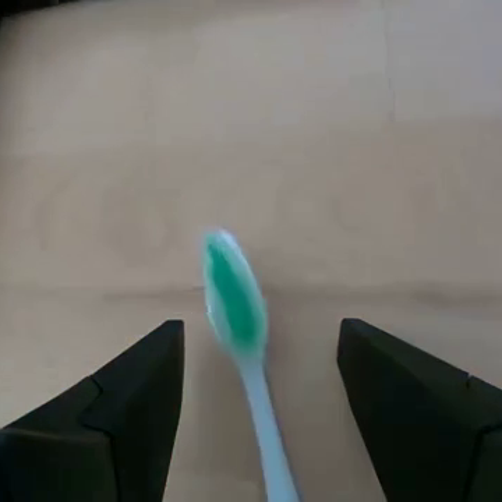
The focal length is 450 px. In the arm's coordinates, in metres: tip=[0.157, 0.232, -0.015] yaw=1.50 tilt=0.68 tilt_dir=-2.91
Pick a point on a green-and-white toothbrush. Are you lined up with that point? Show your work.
Green-and-white toothbrush: pixel (243, 350)
Where the gripper would land, going straight down: (260, 333)
Offset right in the picture ~ -0.003 m
Offset up in the picture ~ -0.004 m
Picture right, in the arm's axes = (cos(yaw), sin(yaw)) = (cos(1.50), sin(1.50)) = (0.071, 0.997)
Picture up, in the arm's axes = (-sin(yaw), cos(yaw)) = (-0.997, 0.071)
Move = offset right * picture right + offset up * picture up = -0.003 * (0.071, 0.997) + (-0.004) * (-0.997, 0.071) = (0.004, -0.003) m
Target = tip + move = (0.157, 0.232) + (0.004, -0.003) = (0.161, 0.229) m
Length of the move = sqrt(0.004**2 + (-0.003)**2) = 0.005 m
Lined up (within 0.02 m)? 0.005 < 0.02, so yes
